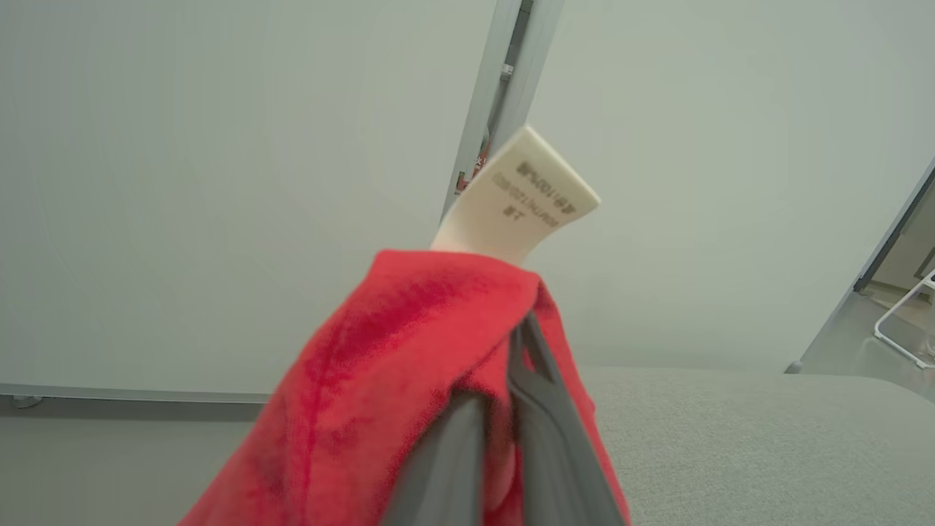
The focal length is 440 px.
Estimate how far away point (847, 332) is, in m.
2.72
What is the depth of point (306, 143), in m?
0.58
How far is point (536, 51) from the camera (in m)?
0.60
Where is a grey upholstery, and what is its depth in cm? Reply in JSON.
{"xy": [821, 493], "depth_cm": 44.2}
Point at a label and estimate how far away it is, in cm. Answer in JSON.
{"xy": [528, 196], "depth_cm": 9.9}
